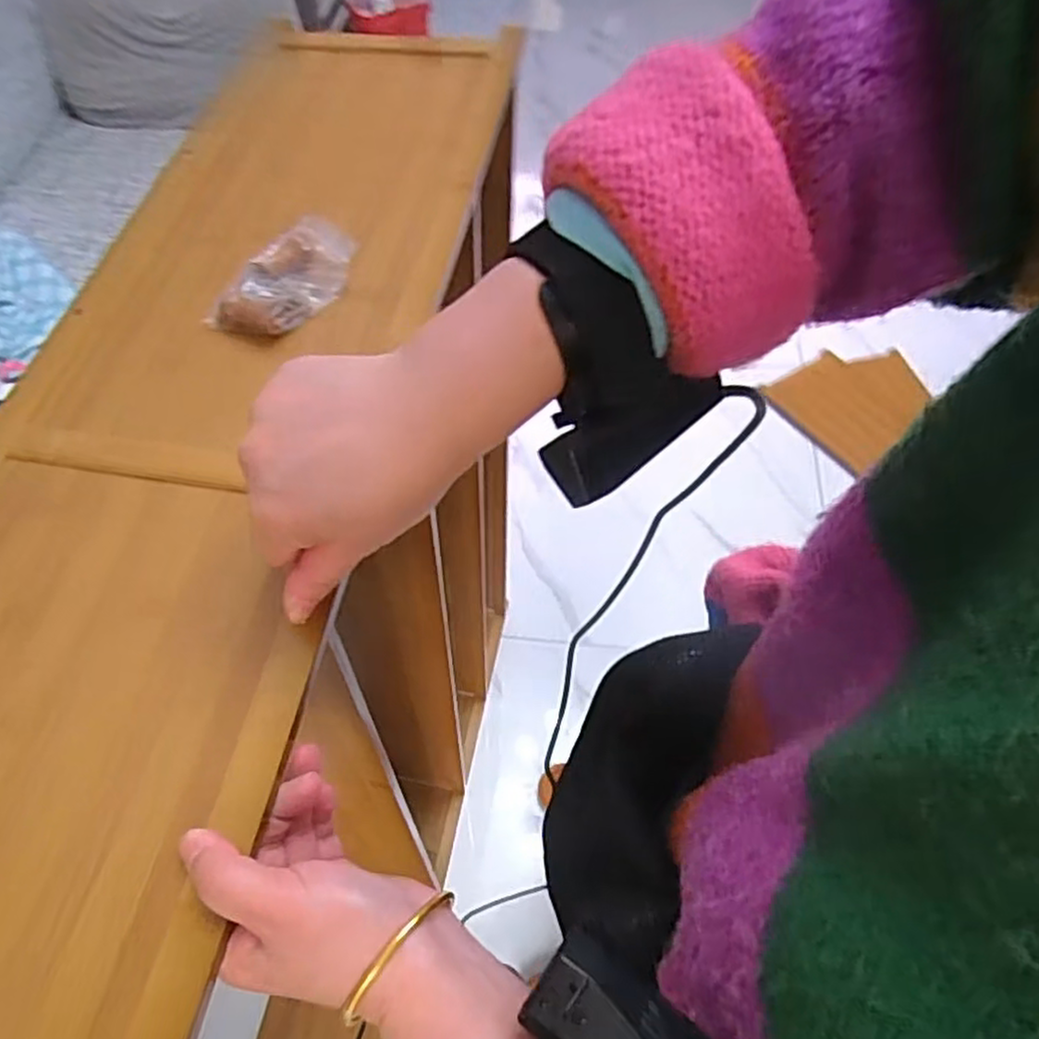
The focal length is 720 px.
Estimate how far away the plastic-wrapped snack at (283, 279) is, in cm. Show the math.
Opposite edges: (224, 332), (345, 234)
Actual size ≈ 9.5 cm
Size in the image = sqrt((345 - 224)^2 + (332 - 234)^2) = 156 px
Distance = focal length * actual size / size in the image = 720 * 9.5 / 156 = 43.8 cm
